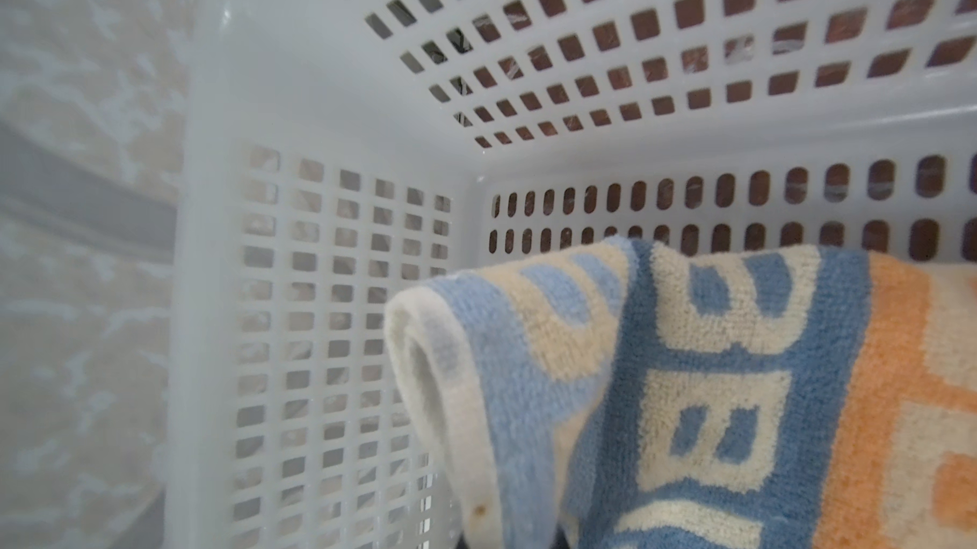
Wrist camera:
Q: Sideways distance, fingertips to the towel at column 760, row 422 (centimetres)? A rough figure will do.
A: 7 cm to the right
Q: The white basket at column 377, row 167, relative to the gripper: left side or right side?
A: left
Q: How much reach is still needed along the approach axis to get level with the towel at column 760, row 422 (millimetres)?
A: 9 mm
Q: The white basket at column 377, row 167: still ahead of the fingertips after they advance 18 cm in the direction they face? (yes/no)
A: no
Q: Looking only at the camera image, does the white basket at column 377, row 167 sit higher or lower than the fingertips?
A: higher
